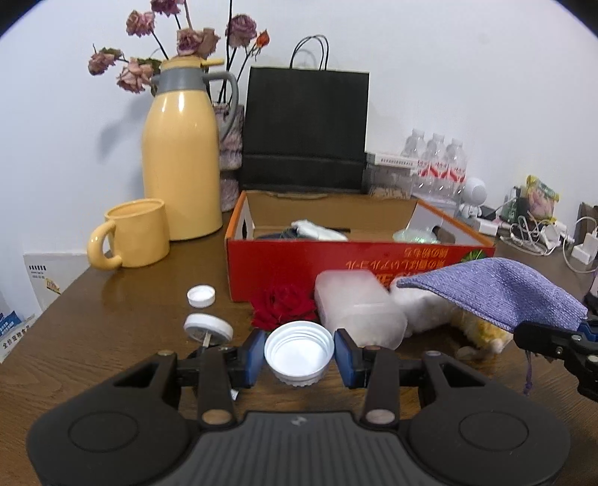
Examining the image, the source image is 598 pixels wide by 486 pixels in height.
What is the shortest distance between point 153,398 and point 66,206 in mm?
948

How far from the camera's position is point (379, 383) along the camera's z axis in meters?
0.077

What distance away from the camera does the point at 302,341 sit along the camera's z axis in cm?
14.4

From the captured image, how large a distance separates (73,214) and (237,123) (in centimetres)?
62.5

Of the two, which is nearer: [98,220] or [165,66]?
[165,66]

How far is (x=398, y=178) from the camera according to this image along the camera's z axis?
554mm

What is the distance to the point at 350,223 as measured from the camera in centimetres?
49.4

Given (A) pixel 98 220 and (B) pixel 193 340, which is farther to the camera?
(A) pixel 98 220

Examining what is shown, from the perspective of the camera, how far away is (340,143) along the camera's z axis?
527 mm

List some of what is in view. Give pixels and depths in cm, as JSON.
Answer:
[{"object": "red flower", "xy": [282, 308], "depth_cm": 23.6}, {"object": "plastic tub", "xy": [358, 310], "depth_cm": 21.5}, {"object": "white cap", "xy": [299, 349], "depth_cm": 14.1}]

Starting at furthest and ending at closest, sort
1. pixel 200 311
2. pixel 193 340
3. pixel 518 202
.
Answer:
pixel 518 202 > pixel 200 311 > pixel 193 340

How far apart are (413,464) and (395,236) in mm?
308

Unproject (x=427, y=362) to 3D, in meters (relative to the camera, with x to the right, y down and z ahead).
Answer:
(0.046, 0.033, 0.089)

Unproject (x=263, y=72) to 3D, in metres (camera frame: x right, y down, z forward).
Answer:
(-0.074, -0.406, 0.463)

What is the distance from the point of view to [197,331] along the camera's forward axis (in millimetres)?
202

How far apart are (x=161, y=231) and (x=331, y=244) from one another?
0.819 feet

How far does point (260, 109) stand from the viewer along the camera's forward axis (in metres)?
0.496

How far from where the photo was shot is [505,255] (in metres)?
0.470
